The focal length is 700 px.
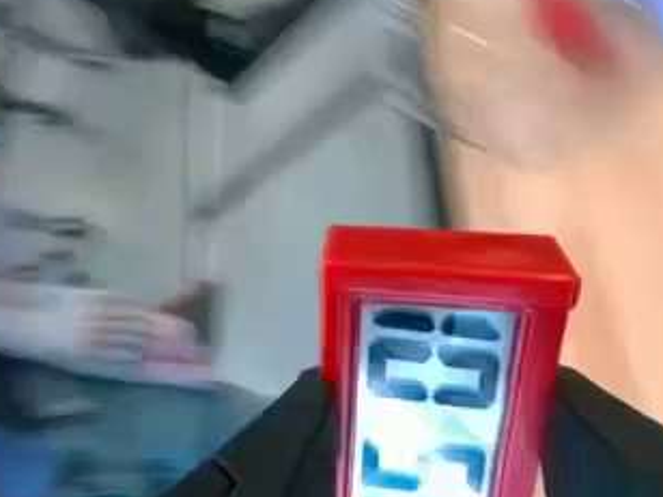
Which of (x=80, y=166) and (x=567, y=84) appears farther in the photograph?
(x=80, y=166)

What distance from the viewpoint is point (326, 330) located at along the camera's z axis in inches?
3.83

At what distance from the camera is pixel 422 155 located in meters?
0.565

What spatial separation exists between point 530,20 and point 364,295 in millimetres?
486

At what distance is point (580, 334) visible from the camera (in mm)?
405

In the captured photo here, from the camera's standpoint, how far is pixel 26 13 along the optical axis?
12.081ft

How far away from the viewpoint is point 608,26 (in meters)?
0.463

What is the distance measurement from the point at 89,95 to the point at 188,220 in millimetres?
1515

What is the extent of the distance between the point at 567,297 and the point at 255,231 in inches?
84.60

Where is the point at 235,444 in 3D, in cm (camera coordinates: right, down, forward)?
(-1.1, 2.2, 7.8)

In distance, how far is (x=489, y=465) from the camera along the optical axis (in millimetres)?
102

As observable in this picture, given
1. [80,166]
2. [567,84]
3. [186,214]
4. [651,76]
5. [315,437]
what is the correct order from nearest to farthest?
[315,437], [651,76], [567,84], [186,214], [80,166]

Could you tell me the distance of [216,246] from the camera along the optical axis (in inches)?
94.03

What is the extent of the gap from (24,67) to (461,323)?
3.987 metres

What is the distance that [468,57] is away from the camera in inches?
22.18

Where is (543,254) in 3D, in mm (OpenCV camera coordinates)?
(31, 1, 99)

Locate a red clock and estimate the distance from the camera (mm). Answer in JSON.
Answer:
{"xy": [446, 416], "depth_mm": 100}

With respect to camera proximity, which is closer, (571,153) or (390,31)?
(571,153)
